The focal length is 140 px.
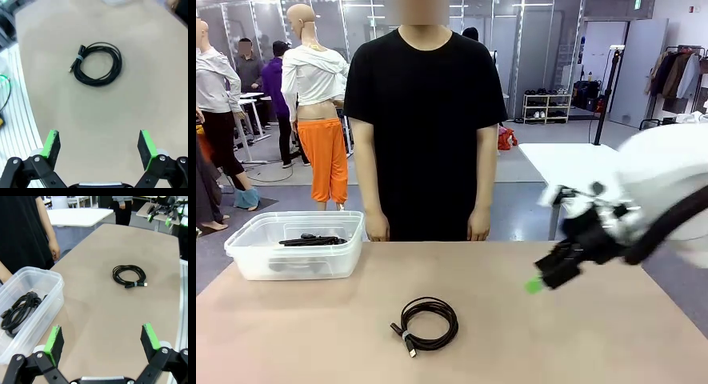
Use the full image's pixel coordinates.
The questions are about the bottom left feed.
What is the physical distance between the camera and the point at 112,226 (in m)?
1.02

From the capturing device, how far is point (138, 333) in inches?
15.95

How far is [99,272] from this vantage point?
622 millimetres

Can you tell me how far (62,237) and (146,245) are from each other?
2.55 metres

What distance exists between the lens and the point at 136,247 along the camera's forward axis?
0.76 m

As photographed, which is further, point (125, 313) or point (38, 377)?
point (125, 313)

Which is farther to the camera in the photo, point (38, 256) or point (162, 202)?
point (38, 256)

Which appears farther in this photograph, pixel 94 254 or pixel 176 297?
pixel 94 254

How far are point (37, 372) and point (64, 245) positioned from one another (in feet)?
9.08

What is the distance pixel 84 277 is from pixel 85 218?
0.87m

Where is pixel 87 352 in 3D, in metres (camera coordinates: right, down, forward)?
(-0.020, 0.176, 0.379)

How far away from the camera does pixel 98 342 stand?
0.40 meters

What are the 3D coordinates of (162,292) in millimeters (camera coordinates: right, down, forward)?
(270, 8, 514)

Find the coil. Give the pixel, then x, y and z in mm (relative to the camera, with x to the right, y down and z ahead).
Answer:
(129,275), at (153, -62, 594)

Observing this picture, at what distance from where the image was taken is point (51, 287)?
504 millimetres

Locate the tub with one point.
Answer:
(20, 310)

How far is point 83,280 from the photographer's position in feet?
1.95

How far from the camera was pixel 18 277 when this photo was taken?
484mm

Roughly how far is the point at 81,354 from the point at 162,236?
0.90 metres
